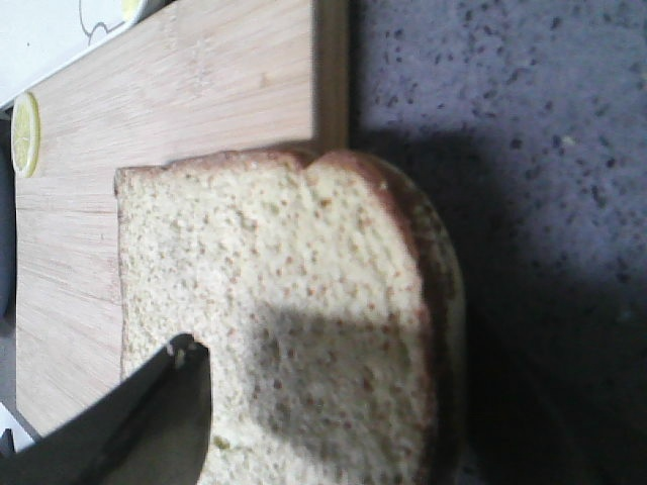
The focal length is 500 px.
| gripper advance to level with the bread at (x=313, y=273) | 0.9 centimetres |
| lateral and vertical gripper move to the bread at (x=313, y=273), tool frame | left 0.5 centimetres, up 2.0 centimetres |
